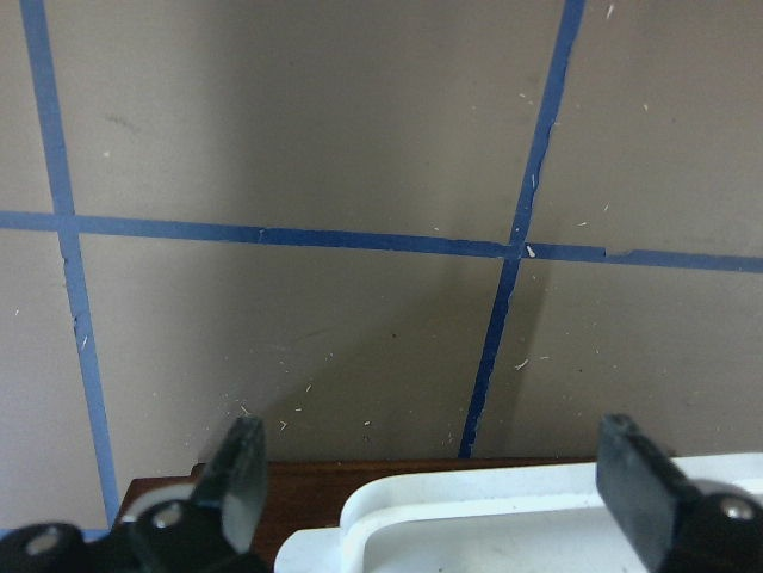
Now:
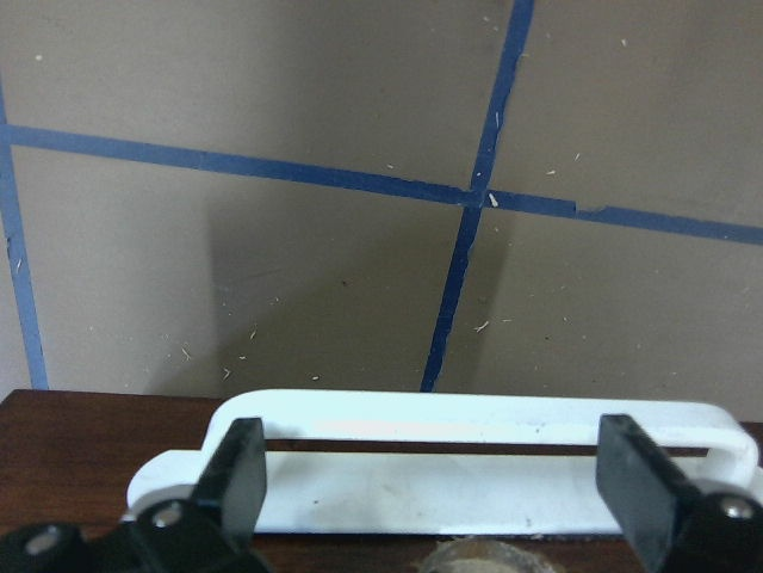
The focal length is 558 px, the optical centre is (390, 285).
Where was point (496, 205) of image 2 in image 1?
[533, 256]
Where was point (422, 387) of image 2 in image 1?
[466, 424]
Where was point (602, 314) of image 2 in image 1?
[631, 345]
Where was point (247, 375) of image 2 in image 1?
[302, 425]
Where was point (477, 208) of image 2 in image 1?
[516, 259]
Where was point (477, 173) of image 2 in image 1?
[515, 229]
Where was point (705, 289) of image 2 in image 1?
[723, 316]
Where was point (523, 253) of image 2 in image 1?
[559, 297]
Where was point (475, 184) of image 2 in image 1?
[513, 239]
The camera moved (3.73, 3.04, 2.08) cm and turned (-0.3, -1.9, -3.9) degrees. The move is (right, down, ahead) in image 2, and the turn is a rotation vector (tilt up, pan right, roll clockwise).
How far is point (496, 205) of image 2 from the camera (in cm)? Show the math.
Same point in image 1: (533, 256)
Lens distortion: small
With the camera's turn undone = (533, 256) rotated by (0.3, 1.9, 3.9) degrees = (555, 263)
Shift in x = 555 − 496 = 59 px
Pixels from centre = 555 − 390 = 165 px
Depth = (focal length × move right − pixels from centre × move ahead) ÷ shift = (558 × 3.73 − 165 × 2.08) ÷ 59 = (2081.34 − 343.2) ÷ 59 = 1738.14 ÷ 59 = 29.5 cm
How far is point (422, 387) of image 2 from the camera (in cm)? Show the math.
Same point in image 1: (466, 424)
Lens distortion: small
With the camera's turn undone = (466, 424) rotated by (0.3, 1.9, 3.9) degrees = (475, 427)
Shift in x = 475 − 422 = 53 px
Pixels from centre = 475 − 390 = 85 px
Depth = (focal length × move right − pixels from centre × move ahead) ÷ shift = (558 × 3.73 − 85 × 2.08) ÷ 53 = (2081.34 − 176.8) ÷ 53 = 1904.54 ÷ 53 = 35.9 cm
